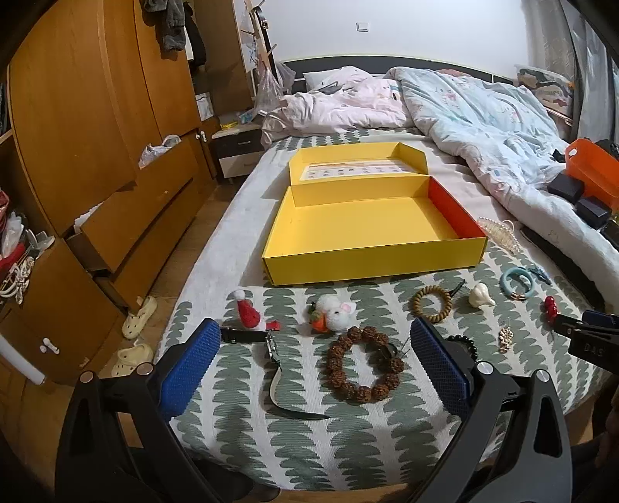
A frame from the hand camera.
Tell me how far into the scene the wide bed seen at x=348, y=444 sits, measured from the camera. Somewhere near 18.4 centimetres.
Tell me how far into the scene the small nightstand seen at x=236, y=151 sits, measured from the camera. Somewhere near 160.4 centimetres.
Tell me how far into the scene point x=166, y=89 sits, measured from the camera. Somewhere near 100.9 centimetres.
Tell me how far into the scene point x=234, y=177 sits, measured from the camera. Somewhere near 175.5 centimetres.
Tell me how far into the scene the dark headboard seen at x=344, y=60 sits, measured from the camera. Somewhere near 134.5 centimetres.
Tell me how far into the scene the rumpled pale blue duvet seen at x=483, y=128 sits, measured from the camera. Somewhere near 85.4 centimetres.
